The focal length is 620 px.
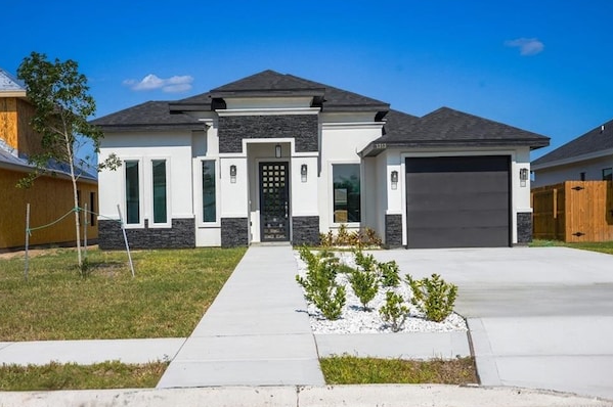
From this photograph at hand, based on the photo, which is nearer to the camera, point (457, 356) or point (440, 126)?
point (457, 356)

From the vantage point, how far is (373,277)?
32.4 feet

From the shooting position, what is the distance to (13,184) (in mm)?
21128

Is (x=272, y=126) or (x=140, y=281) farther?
(x=272, y=126)

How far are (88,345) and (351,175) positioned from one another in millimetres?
14617

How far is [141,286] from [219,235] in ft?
29.7

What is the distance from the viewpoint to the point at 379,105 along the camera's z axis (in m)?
21.0

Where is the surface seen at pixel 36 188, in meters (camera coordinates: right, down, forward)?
(-9.95, -0.55, 22.72)

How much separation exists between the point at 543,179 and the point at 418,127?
1499cm

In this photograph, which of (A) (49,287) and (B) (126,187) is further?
(B) (126,187)

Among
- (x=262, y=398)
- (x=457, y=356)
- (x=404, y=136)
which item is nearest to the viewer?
(x=262, y=398)

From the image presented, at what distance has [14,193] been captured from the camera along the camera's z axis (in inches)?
832

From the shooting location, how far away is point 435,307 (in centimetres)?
850

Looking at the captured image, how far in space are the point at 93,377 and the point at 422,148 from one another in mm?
14239

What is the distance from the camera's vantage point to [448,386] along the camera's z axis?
5.84 meters

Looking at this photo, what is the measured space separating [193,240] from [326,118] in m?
6.11

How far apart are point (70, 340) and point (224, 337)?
6.41 feet

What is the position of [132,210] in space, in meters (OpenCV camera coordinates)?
(-5.74, 0.22, 20.37)

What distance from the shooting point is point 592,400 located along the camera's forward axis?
570 centimetres

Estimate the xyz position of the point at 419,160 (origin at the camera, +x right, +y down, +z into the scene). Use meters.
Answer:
(3.48, -1.35, 19.19)

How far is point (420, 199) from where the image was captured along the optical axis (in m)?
19.2

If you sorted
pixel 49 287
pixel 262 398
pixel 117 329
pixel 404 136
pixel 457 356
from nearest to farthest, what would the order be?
1. pixel 262 398
2. pixel 457 356
3. pixel 117 329
4. pixel 49 287
5. pixel 404 136

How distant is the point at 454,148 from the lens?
1887 cm
